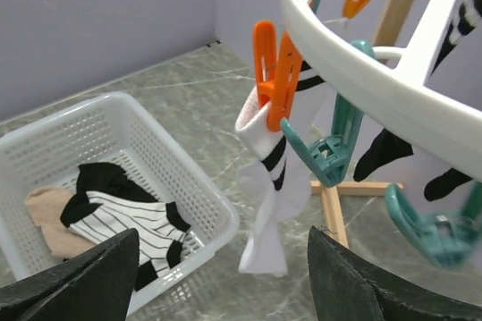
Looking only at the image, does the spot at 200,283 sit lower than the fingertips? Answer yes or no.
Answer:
yes
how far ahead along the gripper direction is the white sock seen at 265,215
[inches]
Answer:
approx. 3.2 in
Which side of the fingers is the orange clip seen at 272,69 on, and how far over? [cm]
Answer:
right: 2.6 cm
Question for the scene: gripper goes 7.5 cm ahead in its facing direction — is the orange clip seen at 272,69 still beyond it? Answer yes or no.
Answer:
yes
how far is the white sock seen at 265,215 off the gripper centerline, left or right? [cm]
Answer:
right: 2.9 cm
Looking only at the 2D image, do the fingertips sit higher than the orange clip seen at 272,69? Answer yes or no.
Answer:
no
